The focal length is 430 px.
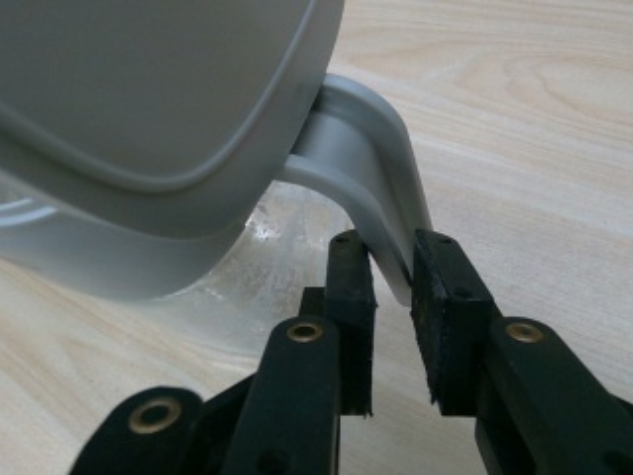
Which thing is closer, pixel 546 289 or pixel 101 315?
pixel 546 289

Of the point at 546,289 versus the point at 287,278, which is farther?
the point at 287,278

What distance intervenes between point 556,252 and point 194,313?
13.8cm

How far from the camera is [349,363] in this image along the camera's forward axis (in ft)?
0.253

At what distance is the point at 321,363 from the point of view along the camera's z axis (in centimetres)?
6.3

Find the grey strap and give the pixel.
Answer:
(370, 149)

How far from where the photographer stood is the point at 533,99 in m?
0.175

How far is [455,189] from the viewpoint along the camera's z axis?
0.167m

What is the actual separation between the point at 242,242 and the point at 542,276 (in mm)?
117

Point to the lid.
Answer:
[123,90]

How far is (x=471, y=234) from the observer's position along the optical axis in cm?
15.6

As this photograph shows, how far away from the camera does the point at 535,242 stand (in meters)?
0.148

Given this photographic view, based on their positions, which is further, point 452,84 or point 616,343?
point 452,84

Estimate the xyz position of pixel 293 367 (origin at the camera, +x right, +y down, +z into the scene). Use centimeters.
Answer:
(-0.3, 1.9, 6.3)

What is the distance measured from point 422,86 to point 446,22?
0.143ft

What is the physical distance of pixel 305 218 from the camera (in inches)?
7.05

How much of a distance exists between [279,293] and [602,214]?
4.82 inches

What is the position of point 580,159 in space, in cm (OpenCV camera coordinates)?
(10.2, -3.0, 15.7)

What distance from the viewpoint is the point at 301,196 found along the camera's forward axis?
184mm
